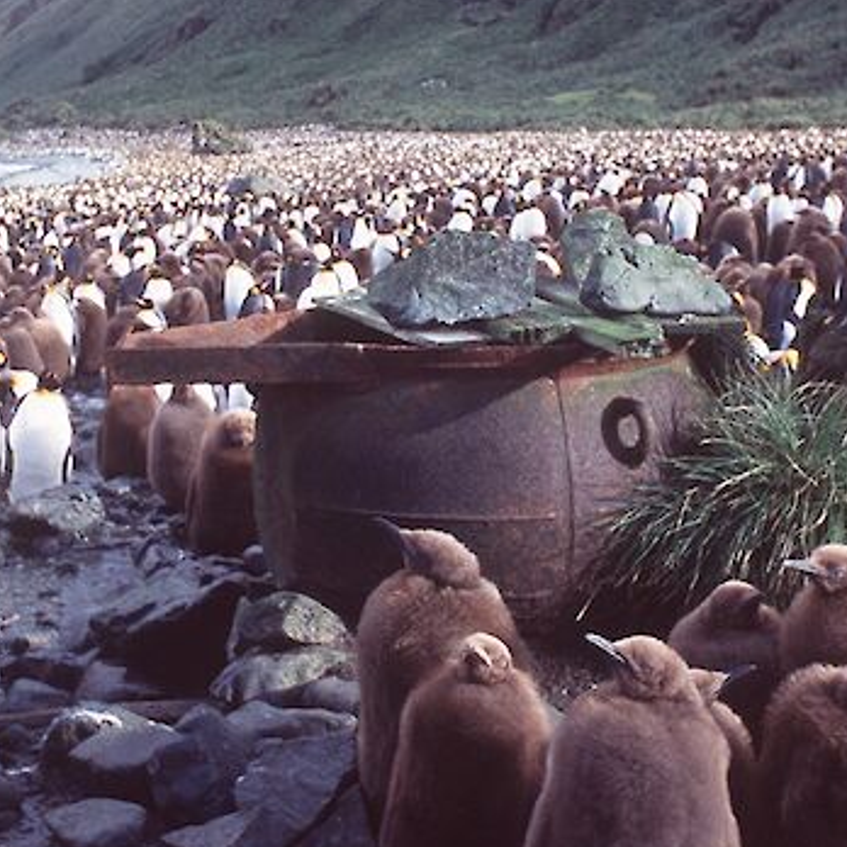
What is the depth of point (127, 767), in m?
4.691
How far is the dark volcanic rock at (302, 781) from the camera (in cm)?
430.1
